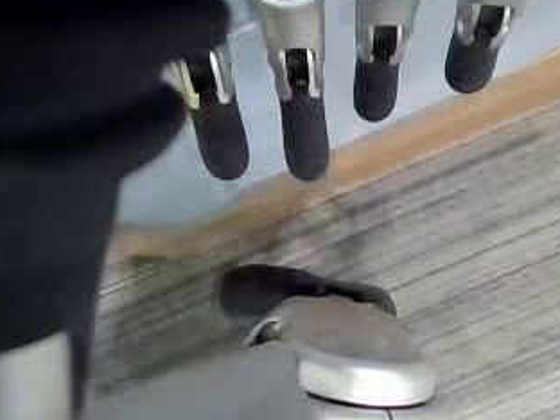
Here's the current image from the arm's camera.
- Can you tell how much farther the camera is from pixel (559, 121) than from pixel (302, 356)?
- 30 centimetres
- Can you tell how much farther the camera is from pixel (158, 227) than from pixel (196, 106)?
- 36 centimetres
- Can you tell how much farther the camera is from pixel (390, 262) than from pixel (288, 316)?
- 27 centimetres
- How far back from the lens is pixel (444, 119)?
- 51 centimetres
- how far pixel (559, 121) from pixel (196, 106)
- 50 centimetres
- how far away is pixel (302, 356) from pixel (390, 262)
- 33 centimetres
